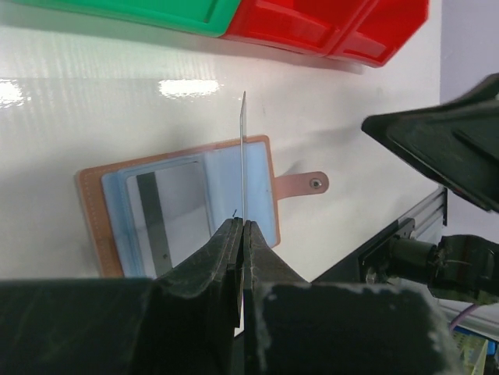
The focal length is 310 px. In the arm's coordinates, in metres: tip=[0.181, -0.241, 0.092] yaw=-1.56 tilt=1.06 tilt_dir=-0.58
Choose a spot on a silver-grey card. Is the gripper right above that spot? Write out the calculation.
Silver-grey card: at (183, 215)
Spot straight below the gripper: (166, 207)
Gap right in the picture ≈ 0.013 m
Gap up in the picture ≈ -0.006 m
Picture right, in the arm's axes = (cos(yaw), sin(yaw)) = (cos(-1.56), sin(-1.56)) = (0.011, -1.000)
Picture up, in the arm's axes = (-sin(yaw), cos(yaw)) = (1.000, 0.011)
Move = gap right × picture right + gap up × picture up = 0.013 × (0.011, -1.000) + (-0.006) × (1.000, 0.011) = (-0.006, -0.013) m
New position = tip + move = (0.181, -0.241) + (-0.006, -0.013) = (0.175, -0.254) m
Distance to move = √((-0.006)² + (-0.013)²) = 0.014 m
Lined up (within 0.02 m)? 0.014 < 0.02, so yes
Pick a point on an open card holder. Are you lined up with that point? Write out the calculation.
Open card holder: at (232, 183)
Spot straight below the gripper: (166, 207)
Gap right in the picture ≈ 0.060 m
Gap up in the picture ≈ 0.014 m
Picture right, in the arm's axes = (cos(yaw), sin(yaw)) = (cos(-1.56), sin(-1.56)) = (0.011, -1.000)
Picture up, in the arm's axes = (-sin(yaw), cos(yaw)) = (1.000, 0.011)
Move = gap right × picture right + gap up × picture up = 0.060 × (0.011, -1.000) + 0.014 × (1.000, 0.011) = (0.015, -0.060) m
New position = tip + move = (0.181, -0.241) + (0.015, -0.060) = (0.196, -0.301) m
Distance to move = √(0.015² + (-0.060)²) = 0.062 m
Lined up (within 0.02 m)? 0.062 ≥ 0.02, so no
